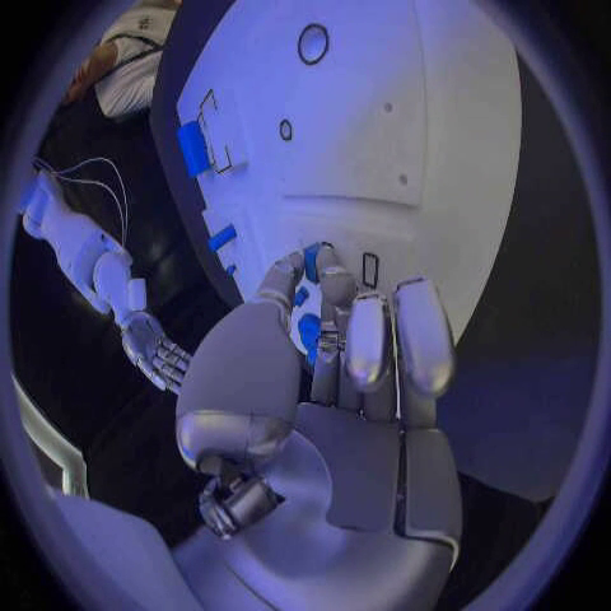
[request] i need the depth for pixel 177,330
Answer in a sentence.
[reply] The distance from the camera to pixel 177,330 comes out to 0.858m.
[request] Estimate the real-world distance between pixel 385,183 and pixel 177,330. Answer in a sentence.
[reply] The straight-line distance between pixel 385,183 and pixel 177,330 is 1.148m.
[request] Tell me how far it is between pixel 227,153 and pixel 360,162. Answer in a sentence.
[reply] The segment joining pixel 227,153 and pixel 360,162 has a length of 0.122m.
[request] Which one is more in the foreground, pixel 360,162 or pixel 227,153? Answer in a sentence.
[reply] Depth-wise, of pixel 360,162 and pixel 227,153, the nearer is pixel 360,162.
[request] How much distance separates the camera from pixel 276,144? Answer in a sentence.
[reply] Looking through the camera, pixel 276,144 is about 0.107m away.
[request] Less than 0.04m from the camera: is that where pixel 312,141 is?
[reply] no
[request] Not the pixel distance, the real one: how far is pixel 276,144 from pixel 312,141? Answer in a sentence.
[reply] A straight line from pixel 276,144 to pixel 312,141 would be 0.035m long.
